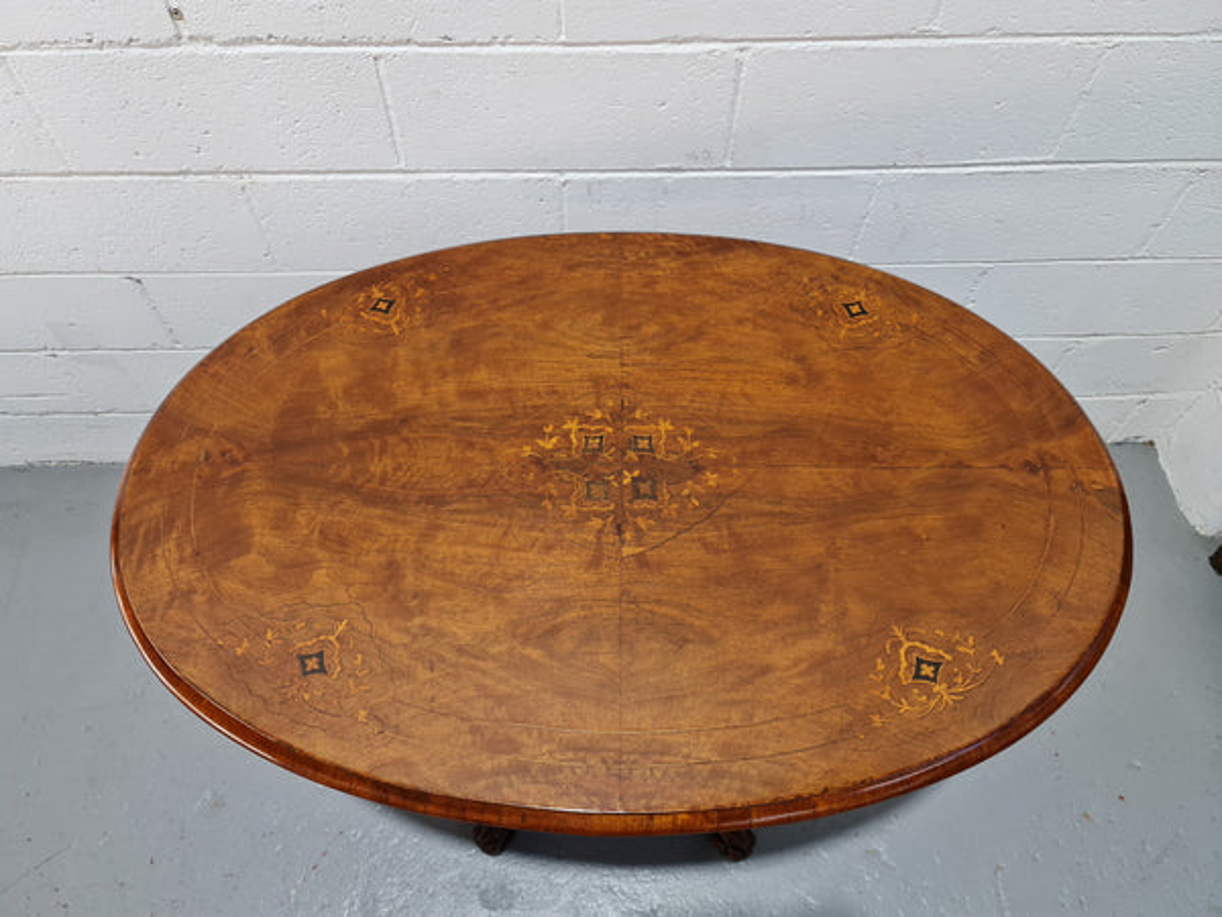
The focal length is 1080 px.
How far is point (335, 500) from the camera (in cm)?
121.4
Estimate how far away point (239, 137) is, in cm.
153.4
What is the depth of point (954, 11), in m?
1.439
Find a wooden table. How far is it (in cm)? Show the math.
Pixel: (618, 536)
Edges: (113, 536), (1123, 536)
Size in pixels = 1123 - 113 = 1010 px
True size: about 111.0 cm
Depth = focal length * true size / size in pixels = 1080 * 111.0 / 1010 = 118.7 cm
